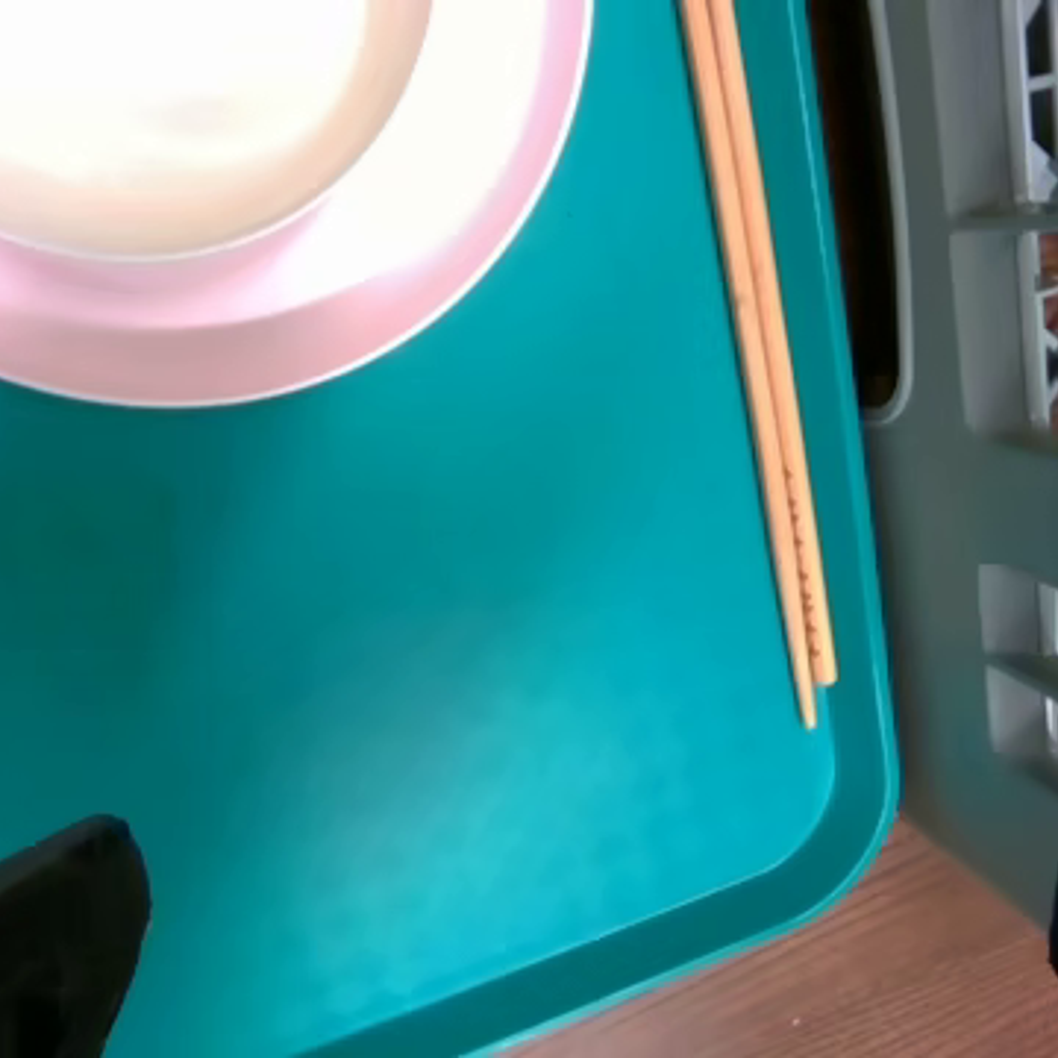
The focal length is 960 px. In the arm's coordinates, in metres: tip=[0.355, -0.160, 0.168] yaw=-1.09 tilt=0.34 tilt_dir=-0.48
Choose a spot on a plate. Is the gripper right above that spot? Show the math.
Plate: at (224, 327)
Going straight down, the gripper lands at: (417, 495)
Error right in the image ≈ -0.044 m
Error up in the image ≈ 0.045 m
Image right, in the arm's axes = (cos(yaw), sin(yaw)) = (cos(-1.09), sin(-1.09)) = (0.462, -0.887)
Image up, in the arm's axes = (-sin(yaw), cos(yaw)) = (0.887, 0.462)
Move = error right × image right + error up × image up = -0.044 × (0.462, -0.887) + 0.045 × (0.887, 0.462) = (0.020, 0.060) m
New position = tip + move = (0.355, -0.160) + (0.020, 0.060) = (0.375, -0.100) m
Distance to move = √(0.020² + 0.060²) = 0.063 m
Lined up (within 0.02 m)? 0.063 ≥ 0.02, so no
